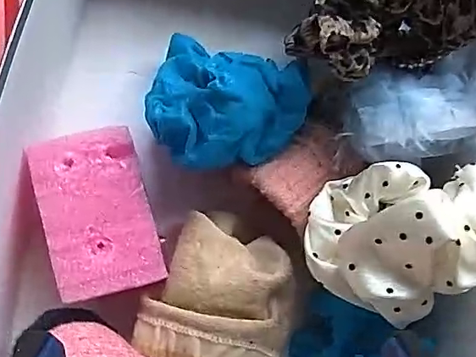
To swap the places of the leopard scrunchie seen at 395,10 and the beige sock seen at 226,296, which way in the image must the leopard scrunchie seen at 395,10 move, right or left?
Left
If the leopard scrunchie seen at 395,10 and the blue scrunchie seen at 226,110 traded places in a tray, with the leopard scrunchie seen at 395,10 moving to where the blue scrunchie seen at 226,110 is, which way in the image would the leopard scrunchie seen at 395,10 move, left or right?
Left
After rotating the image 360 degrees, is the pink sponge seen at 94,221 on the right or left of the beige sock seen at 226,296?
Left
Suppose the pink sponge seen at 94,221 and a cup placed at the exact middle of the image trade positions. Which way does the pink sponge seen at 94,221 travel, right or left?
Right
